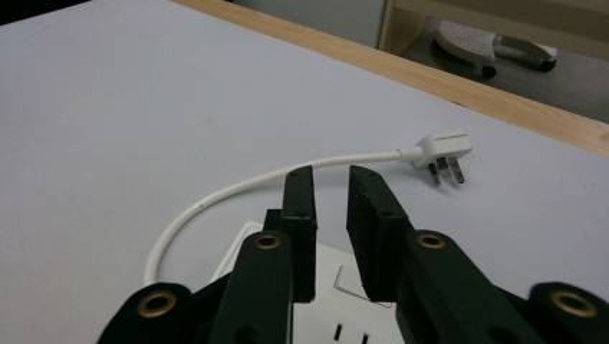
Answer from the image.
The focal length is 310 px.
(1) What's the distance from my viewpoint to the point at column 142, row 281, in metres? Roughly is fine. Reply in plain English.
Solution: Looking through the camera, the point at column 142, row 281 is about 0.18 metres away.
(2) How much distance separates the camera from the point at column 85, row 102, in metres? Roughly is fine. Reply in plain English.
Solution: The camera sees the point at column 85, row 102 at a depth of 0.30 metres.
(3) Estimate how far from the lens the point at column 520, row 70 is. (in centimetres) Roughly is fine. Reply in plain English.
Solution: Seen from the camera, the point at column 520, row 70 lies at a depth of 162 centimetres.
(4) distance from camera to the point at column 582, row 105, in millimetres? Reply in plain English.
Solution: From the lens, the point at column 582, row 105 is about 1420 millimetres away.
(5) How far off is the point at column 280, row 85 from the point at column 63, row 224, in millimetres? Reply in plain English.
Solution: The vector from the point at column 63, row 224 to the point at column 280, row 85 has a length of 225 millimetres.
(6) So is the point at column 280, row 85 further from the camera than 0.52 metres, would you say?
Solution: no
